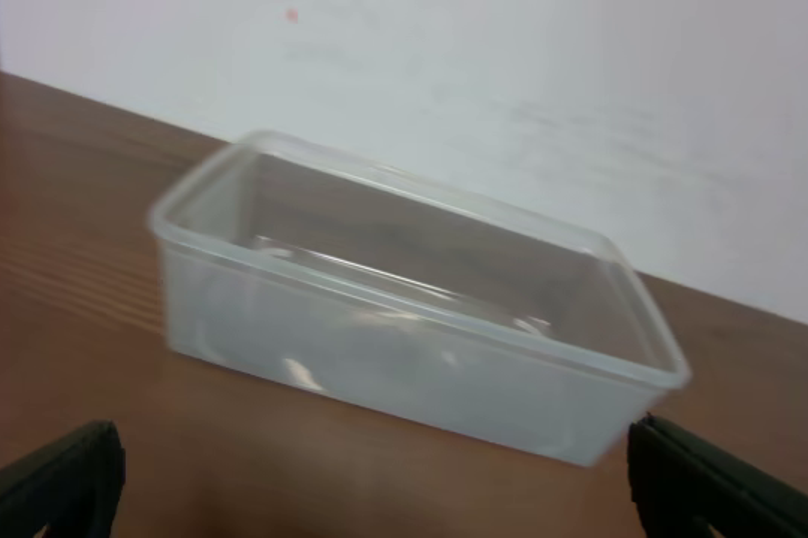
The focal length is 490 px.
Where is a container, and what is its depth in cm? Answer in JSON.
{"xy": [475, 335], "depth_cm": 26.4}
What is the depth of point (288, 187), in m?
0.42
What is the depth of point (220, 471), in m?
0.25
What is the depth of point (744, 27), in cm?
48.6
